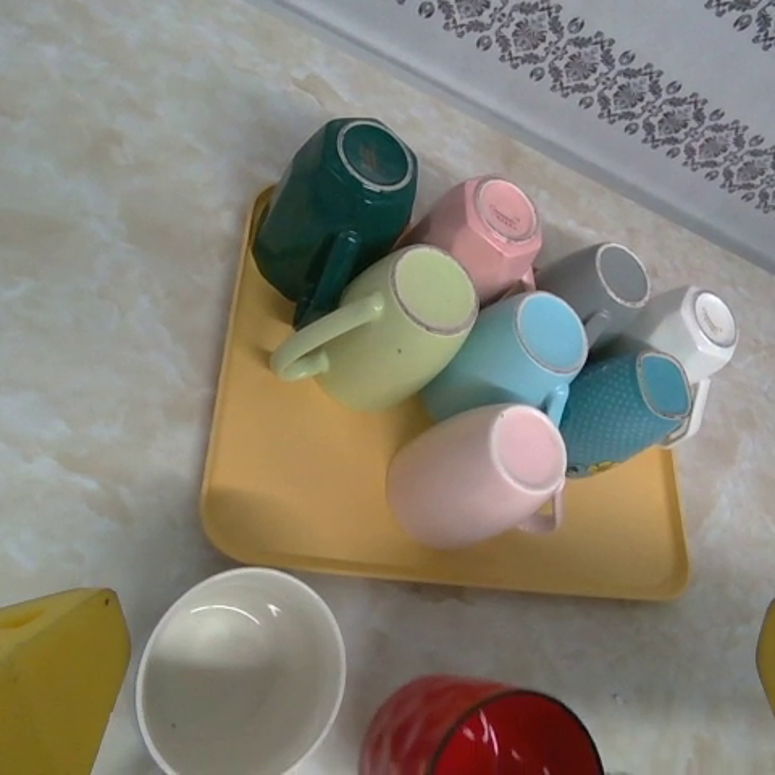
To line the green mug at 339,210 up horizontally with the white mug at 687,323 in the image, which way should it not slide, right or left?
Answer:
Left.
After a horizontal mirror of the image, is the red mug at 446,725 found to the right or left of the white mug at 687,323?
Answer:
Right.
